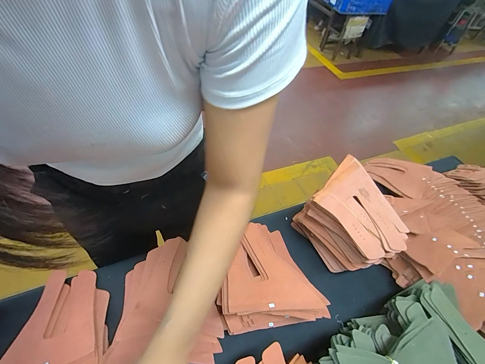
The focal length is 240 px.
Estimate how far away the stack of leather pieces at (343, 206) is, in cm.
50.0
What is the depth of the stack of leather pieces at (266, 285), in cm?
45.3
